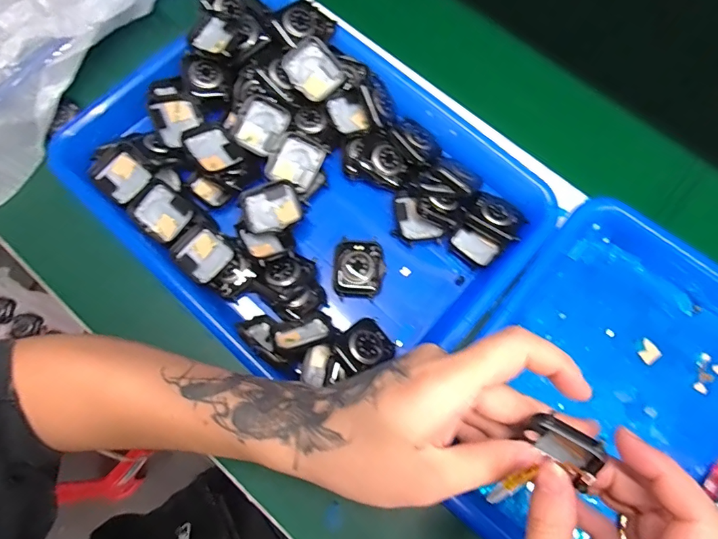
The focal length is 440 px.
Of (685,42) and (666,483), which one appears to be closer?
(666,483)

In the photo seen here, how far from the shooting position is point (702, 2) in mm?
831

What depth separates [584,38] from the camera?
0.938 meters

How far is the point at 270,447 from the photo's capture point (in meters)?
0.219

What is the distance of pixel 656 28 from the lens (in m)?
0.889

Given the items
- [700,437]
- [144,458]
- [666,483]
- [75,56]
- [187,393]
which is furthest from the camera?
[144,458]

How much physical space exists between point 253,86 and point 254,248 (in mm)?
134

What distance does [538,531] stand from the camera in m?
0.206

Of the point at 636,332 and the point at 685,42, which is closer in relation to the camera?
the point at 636,332

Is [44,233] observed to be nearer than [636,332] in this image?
No

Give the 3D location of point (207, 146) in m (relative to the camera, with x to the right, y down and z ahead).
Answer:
(-0.118, -0.096, 0.344)

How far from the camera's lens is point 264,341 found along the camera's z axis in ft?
1.032

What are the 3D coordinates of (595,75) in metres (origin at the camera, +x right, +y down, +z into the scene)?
(0.529, -0.433, 0.988)

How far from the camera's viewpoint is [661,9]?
866mm

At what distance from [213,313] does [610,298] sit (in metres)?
0.299

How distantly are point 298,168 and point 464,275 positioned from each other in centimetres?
15.6

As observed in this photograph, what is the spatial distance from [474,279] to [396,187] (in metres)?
0.095

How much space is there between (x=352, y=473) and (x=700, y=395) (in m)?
0.271

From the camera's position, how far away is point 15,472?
0.850 ft

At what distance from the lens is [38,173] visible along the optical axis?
362 mm

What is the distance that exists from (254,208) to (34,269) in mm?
222

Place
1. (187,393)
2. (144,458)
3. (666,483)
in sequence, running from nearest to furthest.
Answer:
(666,483), (187,393), (144,458)

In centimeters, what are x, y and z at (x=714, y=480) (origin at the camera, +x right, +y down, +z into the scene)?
(23.9, 14.2, 29.7)
